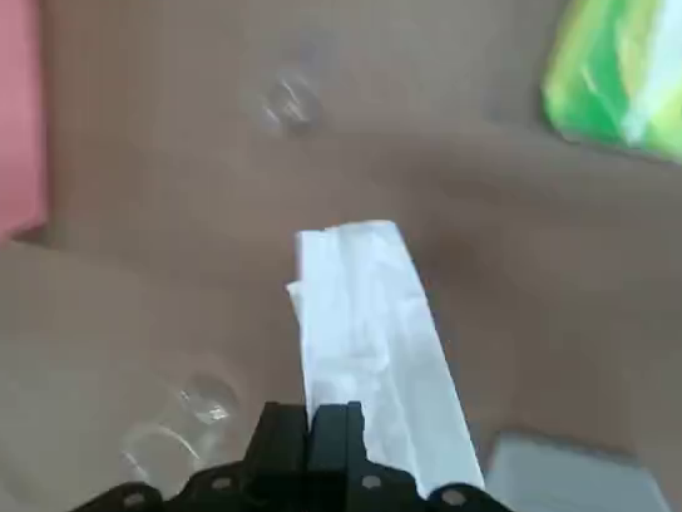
depth at pixel (681, 216)	377 millimetres
camera depth of pixel (637, 315)	408 millimetres
depth of pixel (651, 142)	316 millimetres
pixel (19, 301) depth estimate	560 millimetres
